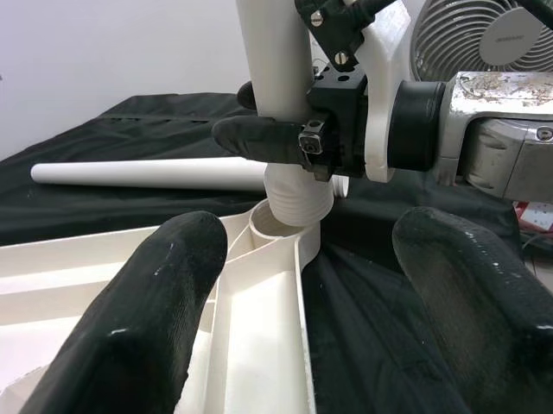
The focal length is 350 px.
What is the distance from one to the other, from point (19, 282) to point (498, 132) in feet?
1.042

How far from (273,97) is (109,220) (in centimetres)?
21.1

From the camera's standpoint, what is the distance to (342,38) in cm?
14.3

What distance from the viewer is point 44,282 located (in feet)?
0.835

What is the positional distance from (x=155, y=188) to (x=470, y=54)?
18.36 inches

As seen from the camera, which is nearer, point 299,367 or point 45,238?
point 299,367

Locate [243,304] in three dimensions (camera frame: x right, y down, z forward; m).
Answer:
(-0.023, 0.063, 0.219)

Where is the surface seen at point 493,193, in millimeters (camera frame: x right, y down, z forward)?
(96, -5, 157)

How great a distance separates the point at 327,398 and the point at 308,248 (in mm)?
101

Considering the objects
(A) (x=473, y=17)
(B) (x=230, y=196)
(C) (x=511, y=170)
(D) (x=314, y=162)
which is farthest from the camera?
(A) (x=473, y=17)

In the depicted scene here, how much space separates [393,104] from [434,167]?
0.038m

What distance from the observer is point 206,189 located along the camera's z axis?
1.139 ft

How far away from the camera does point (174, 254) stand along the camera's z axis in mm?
71

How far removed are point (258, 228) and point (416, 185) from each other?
144 mm

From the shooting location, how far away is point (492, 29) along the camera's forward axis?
1.505 feet

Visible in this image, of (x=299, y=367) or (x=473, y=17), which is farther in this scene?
(x=473, y=17)

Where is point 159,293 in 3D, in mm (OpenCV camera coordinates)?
(-21, 16, 62)

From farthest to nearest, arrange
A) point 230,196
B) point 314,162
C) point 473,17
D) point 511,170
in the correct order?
point 473,17 > point 230,196 > point 314,162 > point 511,170

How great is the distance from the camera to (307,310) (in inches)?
8.69

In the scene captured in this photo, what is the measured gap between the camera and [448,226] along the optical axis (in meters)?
0.078

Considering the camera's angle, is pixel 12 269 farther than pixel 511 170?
Yes

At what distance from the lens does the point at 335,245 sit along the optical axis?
0.864ft

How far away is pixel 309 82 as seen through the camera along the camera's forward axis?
183 mm
